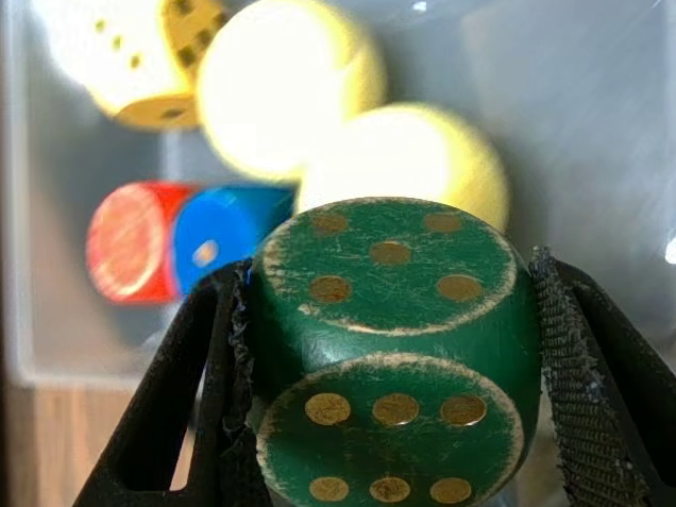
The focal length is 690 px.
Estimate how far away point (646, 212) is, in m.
0.212
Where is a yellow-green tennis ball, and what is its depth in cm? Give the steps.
Position in the image: (293, 70)
Edges: (213, 145), (351, 19)
Span in pixels = sqrt((351 - 213)**2 + (145 - 19)**2) = 187 px
Real span ~ 6.5 cm
Distance from the camera = focal length * real span / span in pixels = 690 * 6.5 / 187 = 24.0 cm
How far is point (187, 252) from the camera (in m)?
0.253
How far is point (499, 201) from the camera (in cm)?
21.5
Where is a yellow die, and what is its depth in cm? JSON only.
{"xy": [161, 19], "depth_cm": 26.3}
